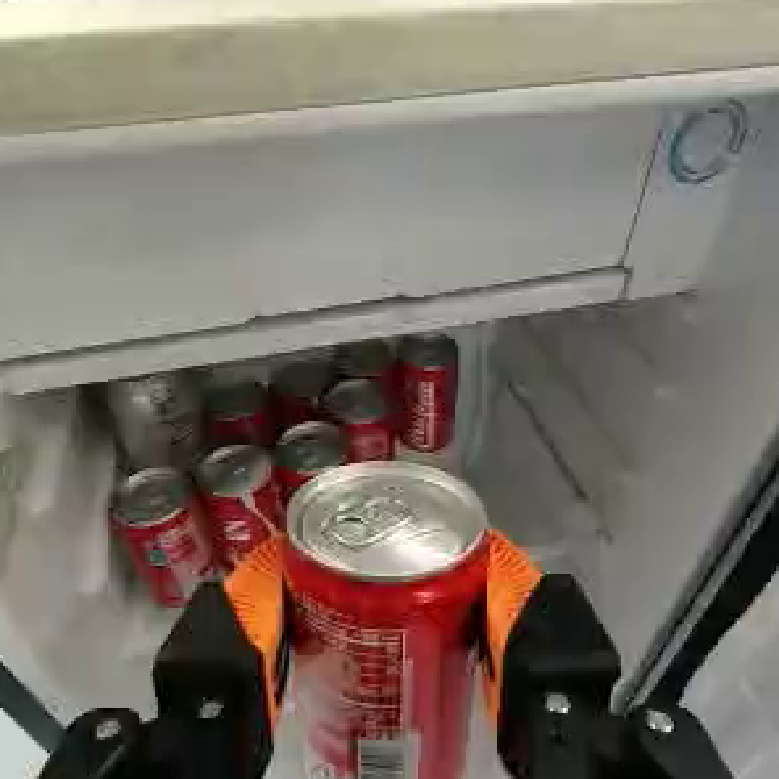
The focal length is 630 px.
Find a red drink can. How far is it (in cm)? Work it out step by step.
Location: (240, 496)
Endpoints: (209, 511), (277, 492)
Size in pixels = √((277 - 209)² + (511 - 492)²) = 71 px
Physical size ≈ 4.9 cm
Distance from the camera = focal length · physical size / size in pixels = 630 · 4.9 / 71 = 43.5 cm
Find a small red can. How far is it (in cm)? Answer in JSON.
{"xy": [356, 403], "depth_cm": 50.1}
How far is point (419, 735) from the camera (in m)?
0.192
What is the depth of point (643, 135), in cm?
29.2
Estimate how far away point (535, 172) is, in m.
0.288
